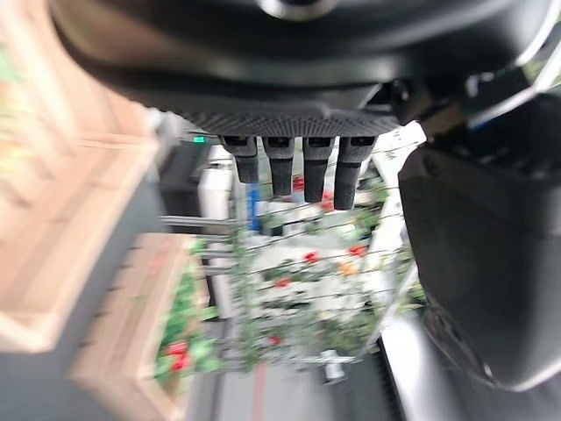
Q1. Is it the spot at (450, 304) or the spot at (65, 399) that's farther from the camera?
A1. spot at (65, 399)

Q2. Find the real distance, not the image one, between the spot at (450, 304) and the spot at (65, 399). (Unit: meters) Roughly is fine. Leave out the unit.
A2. 0.58

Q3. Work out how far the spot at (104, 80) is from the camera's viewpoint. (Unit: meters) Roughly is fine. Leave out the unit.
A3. 0.05

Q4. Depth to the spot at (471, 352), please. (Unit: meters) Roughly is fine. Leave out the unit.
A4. 0.08

